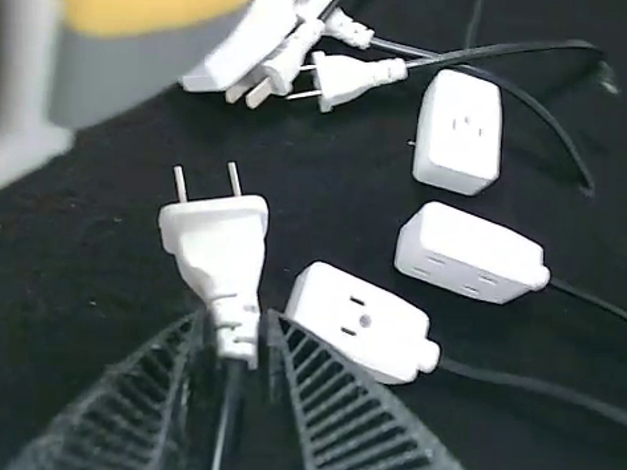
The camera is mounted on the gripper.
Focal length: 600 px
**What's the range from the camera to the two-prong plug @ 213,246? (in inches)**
About 5 in

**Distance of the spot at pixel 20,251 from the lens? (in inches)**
About 8 in

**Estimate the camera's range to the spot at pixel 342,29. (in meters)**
About 0.27 m

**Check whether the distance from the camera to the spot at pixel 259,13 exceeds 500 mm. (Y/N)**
N

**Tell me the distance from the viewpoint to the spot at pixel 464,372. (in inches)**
About 9 in

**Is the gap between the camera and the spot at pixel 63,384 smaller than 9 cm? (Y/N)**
N

